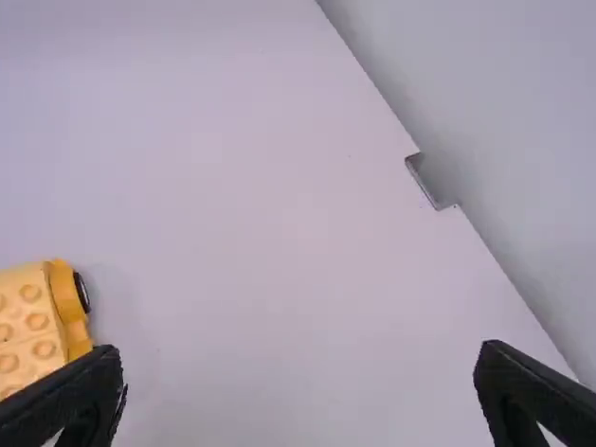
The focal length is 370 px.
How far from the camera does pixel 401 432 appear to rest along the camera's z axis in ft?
0.860

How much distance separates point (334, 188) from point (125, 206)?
0.574ft

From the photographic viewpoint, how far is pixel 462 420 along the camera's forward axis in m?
0.280

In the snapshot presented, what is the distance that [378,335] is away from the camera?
28.9cm

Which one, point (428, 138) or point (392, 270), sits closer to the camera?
point (392, 270)

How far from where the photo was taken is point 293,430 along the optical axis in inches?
9.52

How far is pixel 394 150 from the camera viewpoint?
386mm

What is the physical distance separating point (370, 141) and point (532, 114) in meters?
0.143

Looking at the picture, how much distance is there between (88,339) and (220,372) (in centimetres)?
8.3

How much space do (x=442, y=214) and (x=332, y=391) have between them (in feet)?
0.672

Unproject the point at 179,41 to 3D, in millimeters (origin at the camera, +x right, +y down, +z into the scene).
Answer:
(-115, -177, 359)

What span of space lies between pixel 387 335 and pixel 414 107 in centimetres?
25.7

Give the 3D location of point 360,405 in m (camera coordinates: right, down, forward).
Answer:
(0.045, 0.130, 0.262)

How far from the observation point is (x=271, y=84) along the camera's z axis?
1.221ft

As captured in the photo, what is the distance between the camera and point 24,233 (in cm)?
24.4

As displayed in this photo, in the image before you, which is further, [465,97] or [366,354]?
[465,97]

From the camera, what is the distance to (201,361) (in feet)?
0.798

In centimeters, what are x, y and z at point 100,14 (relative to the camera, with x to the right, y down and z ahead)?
(-18.3, -19.4, 34.4)

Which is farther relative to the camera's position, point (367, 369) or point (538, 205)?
point (538, 205)

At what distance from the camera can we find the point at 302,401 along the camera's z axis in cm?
25.2

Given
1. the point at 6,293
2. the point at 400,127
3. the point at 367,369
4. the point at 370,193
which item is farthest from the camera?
the point at 400,127

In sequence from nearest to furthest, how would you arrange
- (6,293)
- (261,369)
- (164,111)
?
(6,293), (261,369), (164,111)

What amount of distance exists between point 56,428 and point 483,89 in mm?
387
